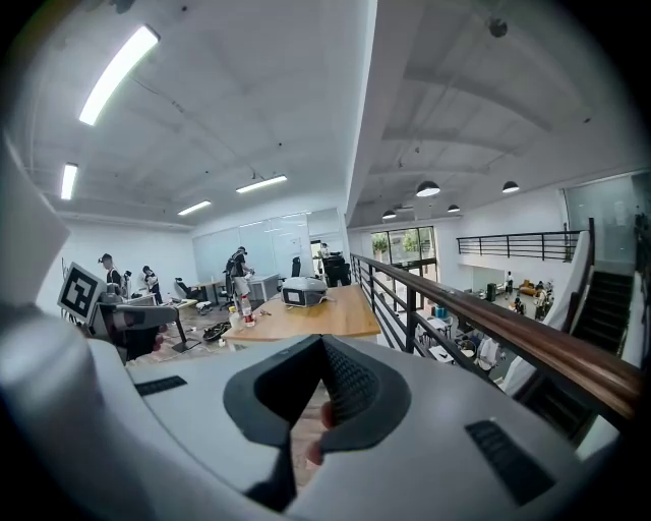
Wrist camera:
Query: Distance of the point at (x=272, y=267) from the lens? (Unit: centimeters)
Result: 438.4 cm
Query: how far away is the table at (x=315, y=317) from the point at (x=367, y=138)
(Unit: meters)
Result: 1.552 m
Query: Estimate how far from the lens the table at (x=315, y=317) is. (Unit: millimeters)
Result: 1034 mm
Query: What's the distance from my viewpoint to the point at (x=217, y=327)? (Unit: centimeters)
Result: 236.5 cm
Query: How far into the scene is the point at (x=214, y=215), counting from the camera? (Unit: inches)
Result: 181.5 in
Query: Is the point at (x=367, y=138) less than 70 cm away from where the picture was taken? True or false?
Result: false
